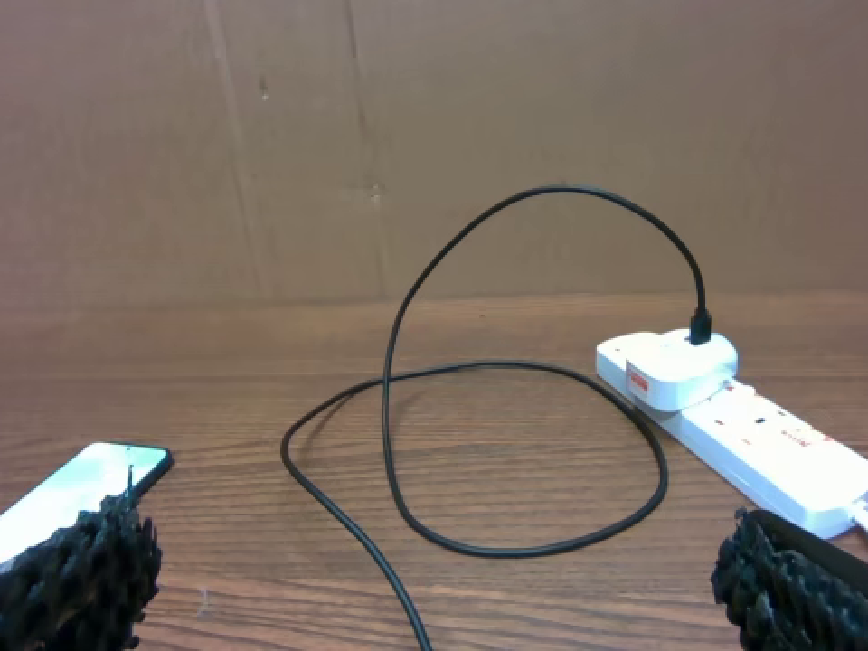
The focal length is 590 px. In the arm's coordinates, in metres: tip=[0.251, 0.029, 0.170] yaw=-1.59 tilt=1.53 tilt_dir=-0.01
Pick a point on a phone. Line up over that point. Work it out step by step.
Phone: at (93, 478)
Going straight down, the gripper lands: below the image
Error right in the image: about -0.265 m
Error up in the image: about 0.238 m
Image right, in the arm's axes = (cos(yaw), sin(yaw)) = (cos(-1.59), sin(-1.59)) = (-0.019, -1.000)
Image up, in the arm's axes = (-sin(yaw), cos(yaw)) = (1.000, -0.019)
Move = error right * image right + error up * image up = -0.265 * (-0.019, -1.000) + 0.238 * (1.000, -0.019) = (0.243, 0.260) m
Goal = tip + move = (0.251, 0.029) + (0.243, 0.260) = (0.494, 0.289) m
Length of the move = sqrt(0.243^2 + 0.260^2) = 0.356 m
Lined up already (within 0.02 m)? 0.356 >= 0.02, so no
